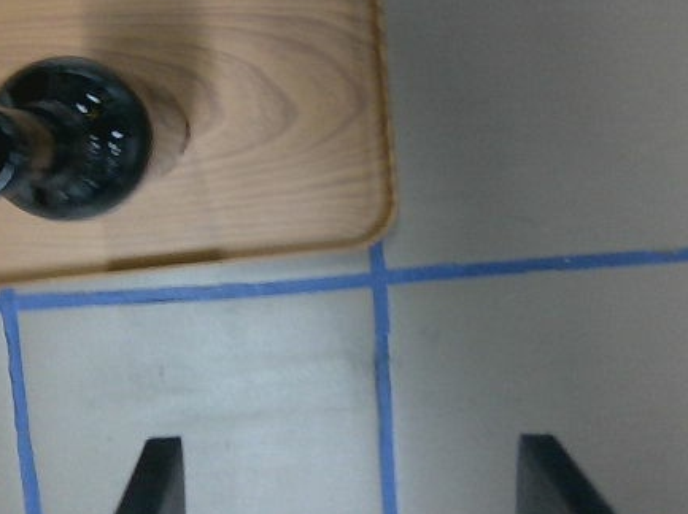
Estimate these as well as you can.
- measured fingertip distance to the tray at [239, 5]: 330 mm
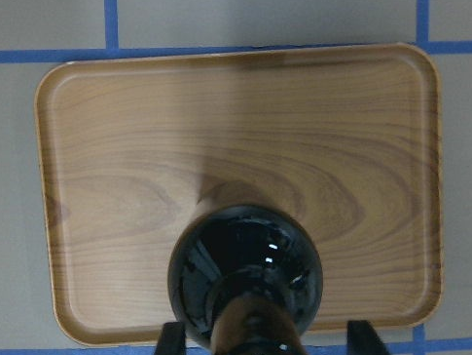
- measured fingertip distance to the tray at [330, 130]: 226 mm
